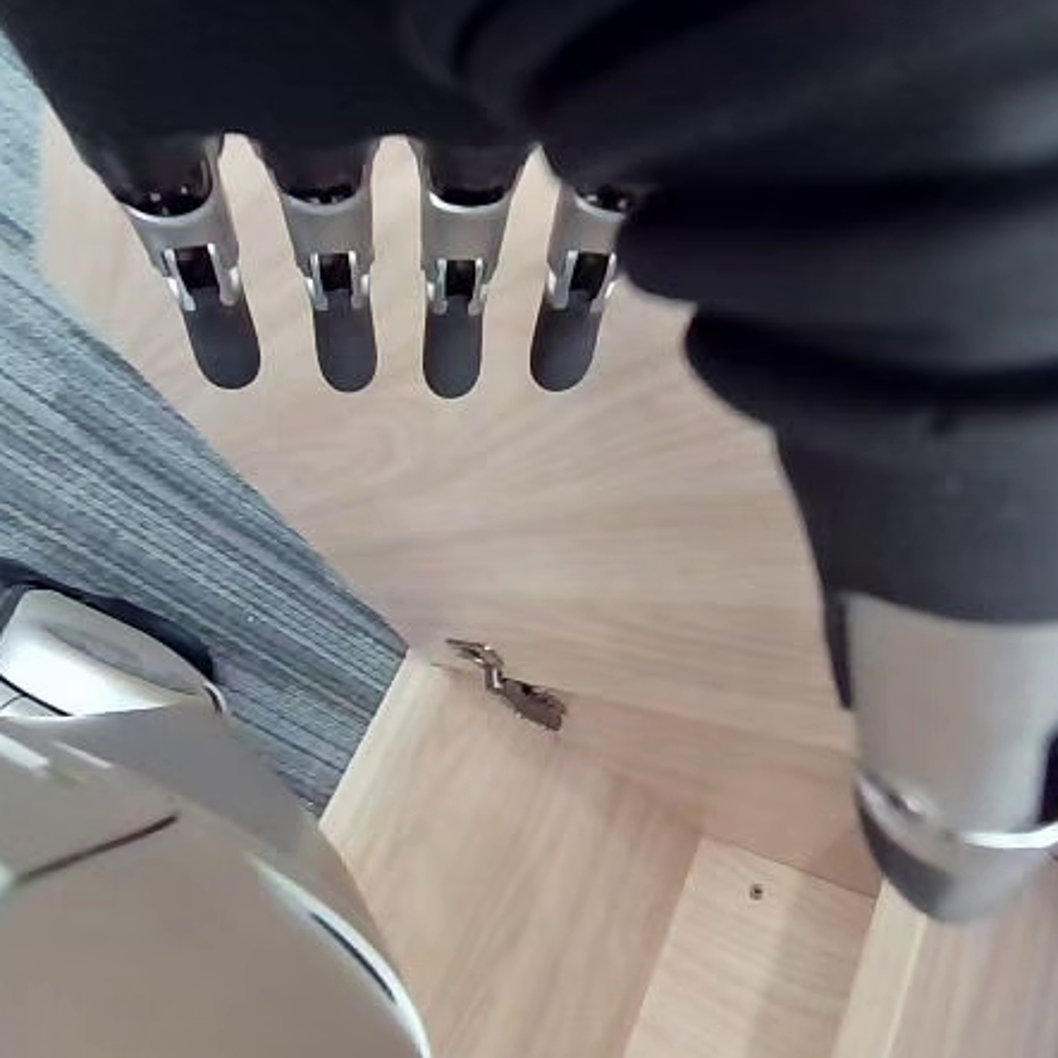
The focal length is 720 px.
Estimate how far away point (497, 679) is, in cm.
52.2
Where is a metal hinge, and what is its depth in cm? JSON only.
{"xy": [514, 691], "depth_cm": 53.1}
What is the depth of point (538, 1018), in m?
0.628
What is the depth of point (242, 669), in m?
0.610
